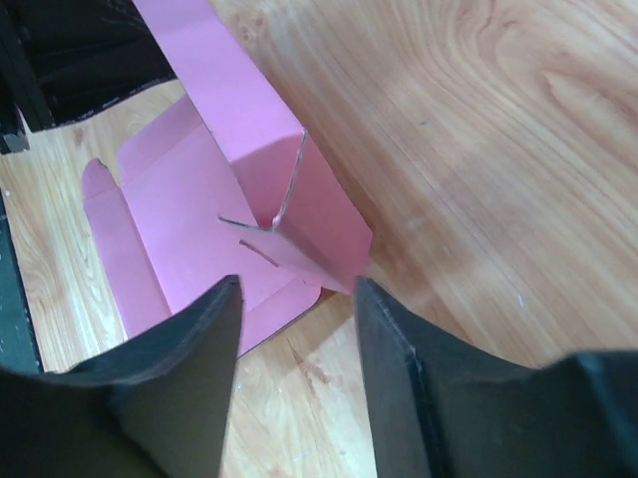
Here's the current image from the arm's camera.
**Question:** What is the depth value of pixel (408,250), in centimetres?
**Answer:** ~18.6 cm

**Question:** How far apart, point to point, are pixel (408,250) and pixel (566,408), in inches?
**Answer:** ~5.9 in

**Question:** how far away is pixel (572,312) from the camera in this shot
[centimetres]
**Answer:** ~15.4 cm

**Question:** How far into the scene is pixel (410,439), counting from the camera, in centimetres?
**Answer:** ~7.8 cm

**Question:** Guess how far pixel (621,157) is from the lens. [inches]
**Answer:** ~6.0 in

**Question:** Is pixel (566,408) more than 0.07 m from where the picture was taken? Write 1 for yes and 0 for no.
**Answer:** 0

